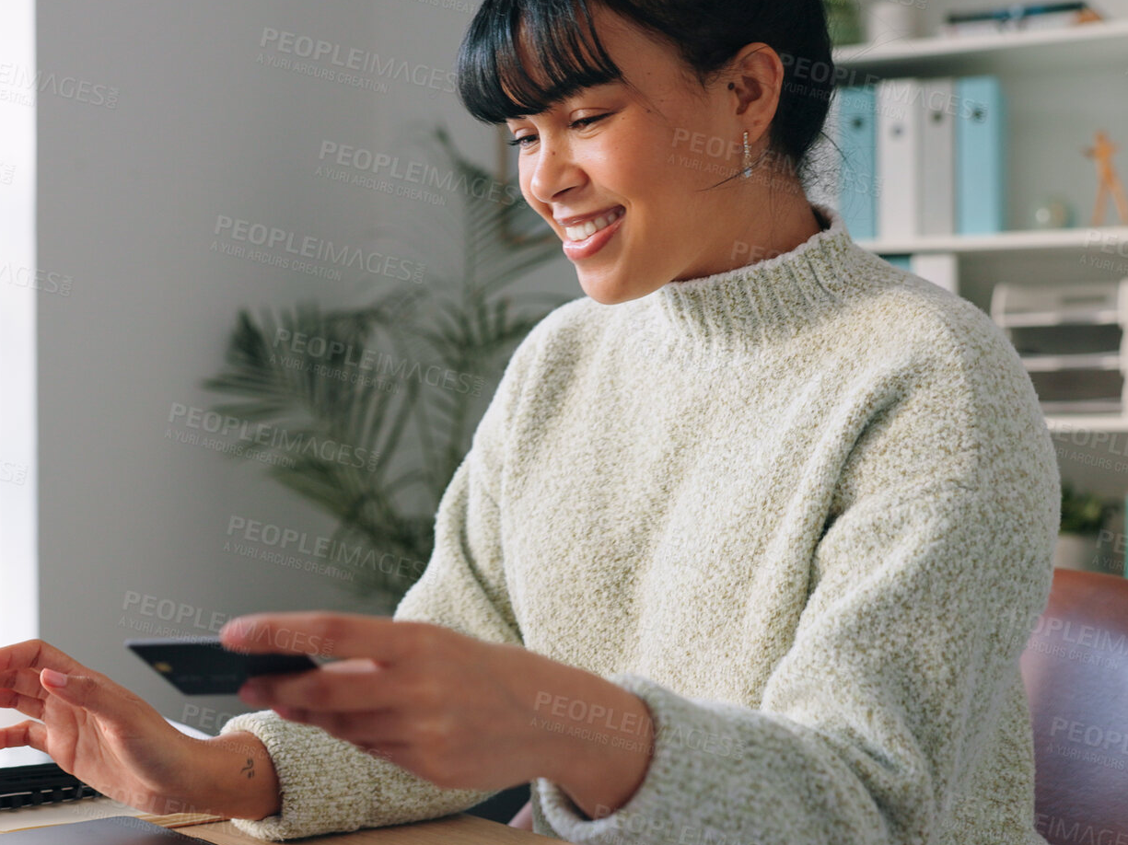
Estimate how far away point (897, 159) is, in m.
2.643
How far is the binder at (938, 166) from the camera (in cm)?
262.3
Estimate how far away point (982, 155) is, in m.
2.596
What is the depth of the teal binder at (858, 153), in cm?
267.4
